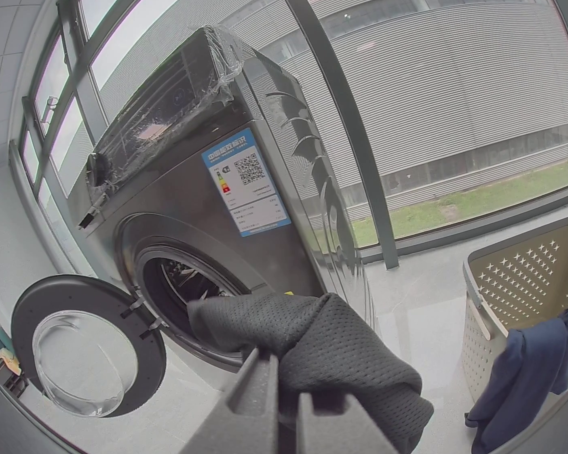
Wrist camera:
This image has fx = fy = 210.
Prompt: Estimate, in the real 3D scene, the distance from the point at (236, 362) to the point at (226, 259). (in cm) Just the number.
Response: 34.9

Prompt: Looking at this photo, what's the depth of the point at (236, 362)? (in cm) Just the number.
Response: 46.7

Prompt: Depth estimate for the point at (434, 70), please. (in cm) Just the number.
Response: 61.6

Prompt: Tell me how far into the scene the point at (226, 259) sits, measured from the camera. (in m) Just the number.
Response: 0.290

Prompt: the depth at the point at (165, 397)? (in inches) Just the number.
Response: 27.1

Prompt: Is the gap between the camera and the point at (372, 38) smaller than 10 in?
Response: Nope

